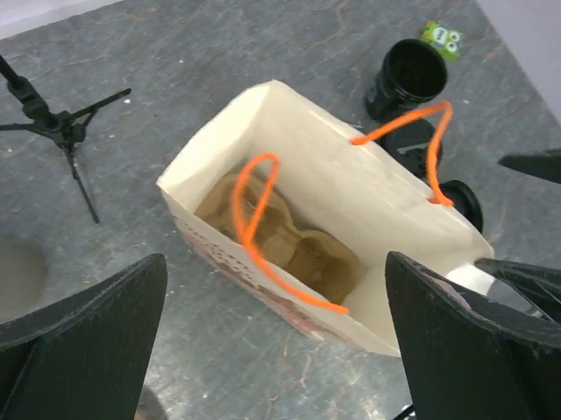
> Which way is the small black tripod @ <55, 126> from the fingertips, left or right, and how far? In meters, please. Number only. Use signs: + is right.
-0.248
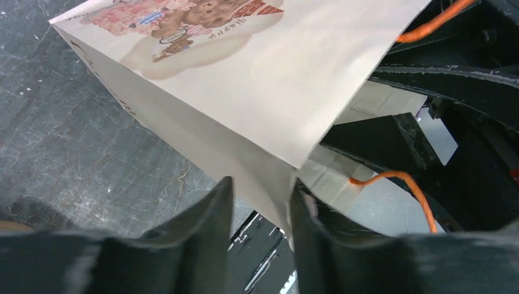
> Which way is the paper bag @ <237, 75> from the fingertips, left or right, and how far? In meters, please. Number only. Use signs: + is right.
-0.010
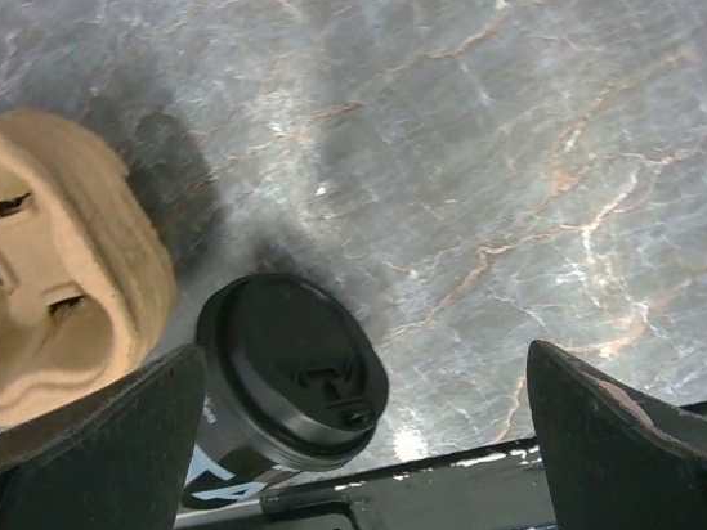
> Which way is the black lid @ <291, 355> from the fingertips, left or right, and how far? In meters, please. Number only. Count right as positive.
-0.029
